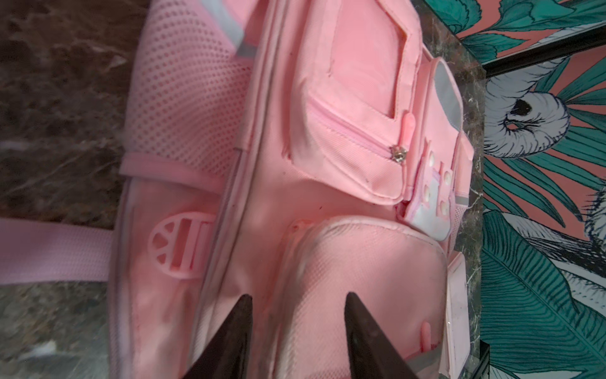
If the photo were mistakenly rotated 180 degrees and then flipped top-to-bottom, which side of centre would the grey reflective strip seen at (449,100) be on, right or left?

left

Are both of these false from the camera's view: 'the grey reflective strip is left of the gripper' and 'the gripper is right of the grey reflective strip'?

yes

